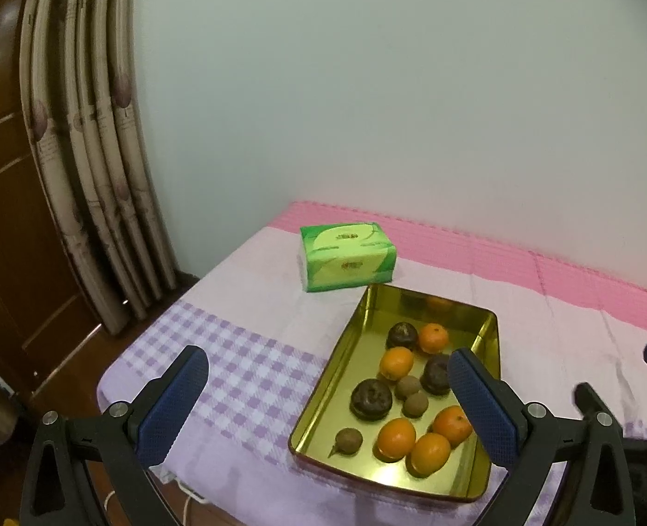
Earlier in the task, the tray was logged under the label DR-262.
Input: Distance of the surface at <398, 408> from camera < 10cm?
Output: no
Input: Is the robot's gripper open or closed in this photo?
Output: The gripper is open, with its two fingers spread wide apart.
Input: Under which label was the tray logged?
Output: DR-262
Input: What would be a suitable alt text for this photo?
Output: A robot gripper reaches toward a gold tray of assorted fruit on a cloth-covered surface beside a green tissue pack.
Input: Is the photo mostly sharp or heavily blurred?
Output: Mostly sharp
